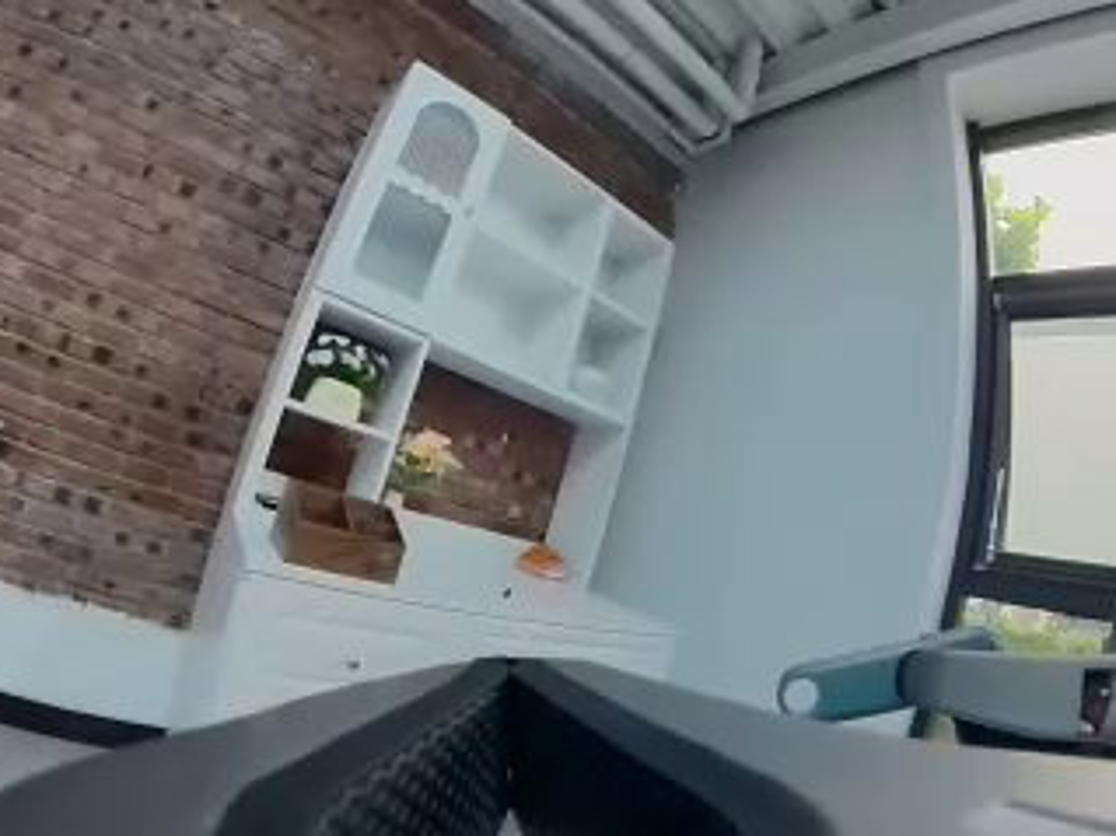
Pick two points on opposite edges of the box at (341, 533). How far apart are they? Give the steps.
Actual size ≈ 21.0 cm
Opposite edges: (279, 518), (404, 550)
Size in pixels = √((404 − 279)² + (550 − 518)²) = 129 px
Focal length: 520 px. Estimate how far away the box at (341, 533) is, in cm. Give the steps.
Depth = focal length × actual size / size in pixels = 520 × 21.0 / 129 = 84.7 cm
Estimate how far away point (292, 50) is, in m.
1.318
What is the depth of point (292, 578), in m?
0.739
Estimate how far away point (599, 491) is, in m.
1.612
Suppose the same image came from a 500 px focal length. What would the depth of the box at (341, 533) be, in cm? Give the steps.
Depth = focal length × actual size / size in pixels = 500 × 21.0 / 129 = 81.4 cm
